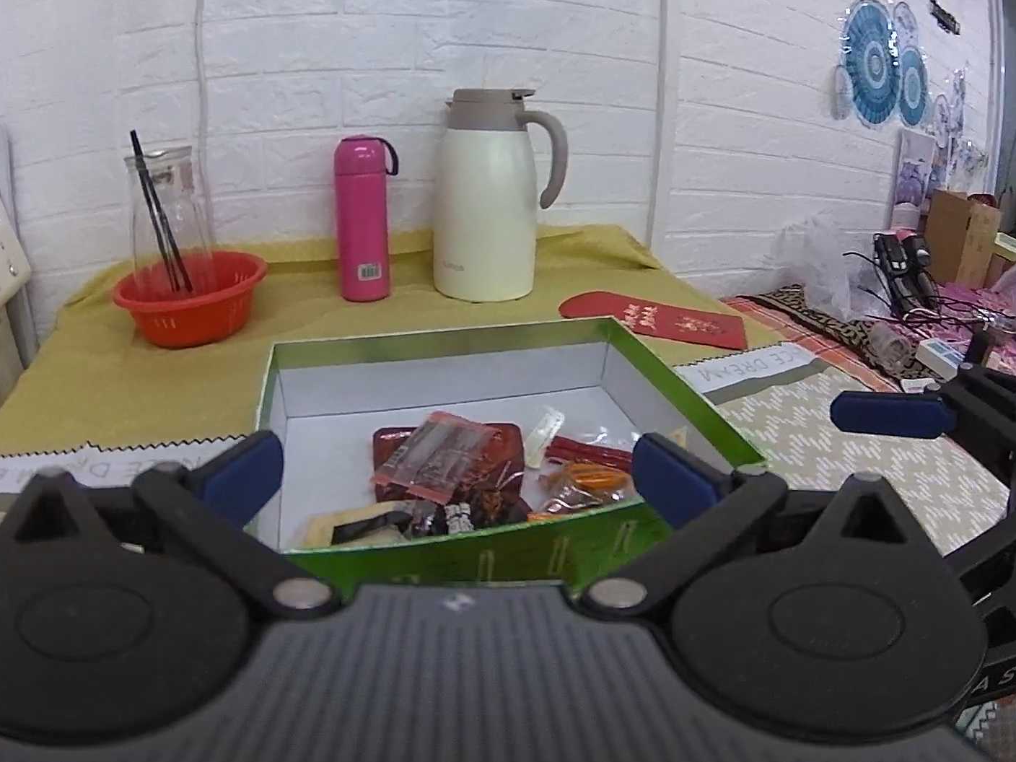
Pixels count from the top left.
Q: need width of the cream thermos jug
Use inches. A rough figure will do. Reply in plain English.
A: The real width of the cream thermos jug is roughly 6 inches.
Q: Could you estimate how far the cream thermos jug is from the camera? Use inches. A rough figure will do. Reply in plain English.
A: Seen from the camera, the cream thermos jug lies at a depth of 25 inches.
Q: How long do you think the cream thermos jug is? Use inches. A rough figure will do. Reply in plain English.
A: End to end, the cream thermos jug spans about 10 inches.
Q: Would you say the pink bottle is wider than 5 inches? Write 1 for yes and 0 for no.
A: 0
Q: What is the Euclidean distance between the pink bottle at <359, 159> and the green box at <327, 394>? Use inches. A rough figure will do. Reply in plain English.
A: A straight line from the pink bottle at <359, 159> to the green box at <327, 394> would be 12 inches long.
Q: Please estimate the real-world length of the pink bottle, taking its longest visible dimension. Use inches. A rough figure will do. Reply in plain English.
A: End to end, the pink bottle spans about 8 inches.
